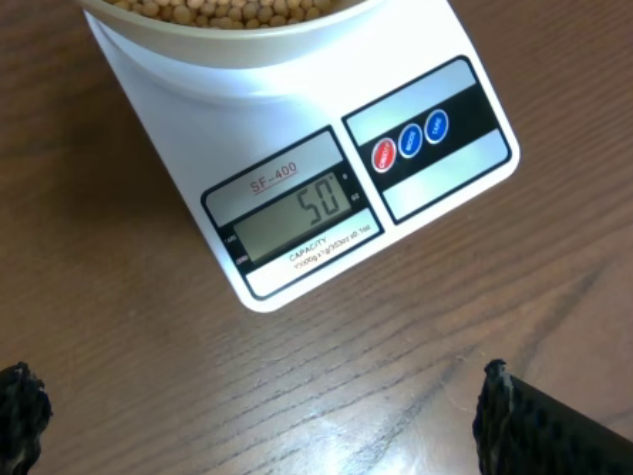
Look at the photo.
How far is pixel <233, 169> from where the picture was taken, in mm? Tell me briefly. Measured from the camera, pixel <233, 169> is 207mm away.
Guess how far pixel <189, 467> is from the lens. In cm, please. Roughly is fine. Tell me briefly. Looking through the camera, pixel <189, 467> is about 21cm away.
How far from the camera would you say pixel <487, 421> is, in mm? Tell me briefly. The camera is separated from pixel <487, 421> by 101mm.
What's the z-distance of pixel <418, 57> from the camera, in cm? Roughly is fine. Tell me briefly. The z-distance from the camera to pixel <418, 57> is 22cm.
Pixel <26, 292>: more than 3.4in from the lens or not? yes
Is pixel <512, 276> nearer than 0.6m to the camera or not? yes
